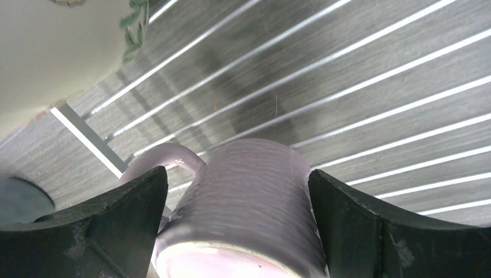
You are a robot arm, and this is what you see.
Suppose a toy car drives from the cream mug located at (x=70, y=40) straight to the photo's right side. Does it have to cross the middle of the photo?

yes

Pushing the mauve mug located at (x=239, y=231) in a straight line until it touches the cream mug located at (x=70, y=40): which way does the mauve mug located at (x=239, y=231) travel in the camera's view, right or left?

left

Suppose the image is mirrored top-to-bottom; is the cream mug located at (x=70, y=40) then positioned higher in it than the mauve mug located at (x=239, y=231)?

no

